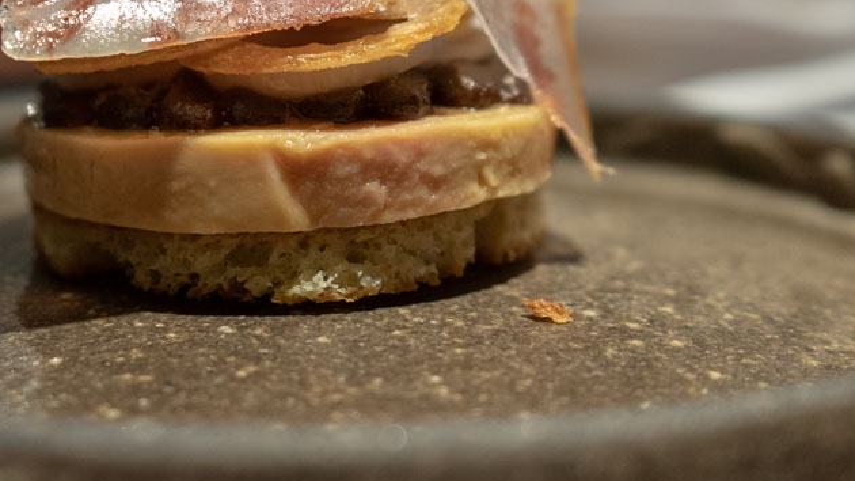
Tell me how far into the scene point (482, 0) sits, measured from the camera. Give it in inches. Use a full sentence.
The camera is separated from point (482, 0) by 9.8 inches.
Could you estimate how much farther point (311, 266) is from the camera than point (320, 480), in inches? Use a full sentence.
Depth-wise, point (311, 266) exceeds point (320, 480) by 2.3 inches.
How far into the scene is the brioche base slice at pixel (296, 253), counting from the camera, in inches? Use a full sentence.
The estimated depth of the brioche base slice at pixel (296, 253) from the camera is 9.3 inches.
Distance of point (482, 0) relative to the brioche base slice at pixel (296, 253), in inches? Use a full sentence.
A straight line from the brioche base slice at pixel (296, 253) to point (482, 0) would be 1.3 inches long.
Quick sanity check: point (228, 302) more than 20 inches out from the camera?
No
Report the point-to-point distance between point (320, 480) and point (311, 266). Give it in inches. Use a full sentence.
The estimated distance from point (311, 266) to point (320, 480) is 2.4 inches.
